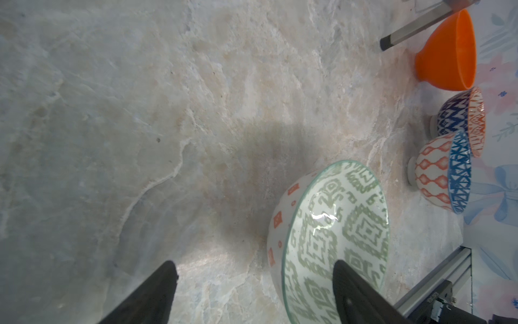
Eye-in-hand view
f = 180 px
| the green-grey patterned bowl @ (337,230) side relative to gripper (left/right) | Right |
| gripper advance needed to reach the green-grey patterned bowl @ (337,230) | 6.5 cm |
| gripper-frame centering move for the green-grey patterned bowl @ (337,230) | Right 7.7 cm; down 4.1 cm |
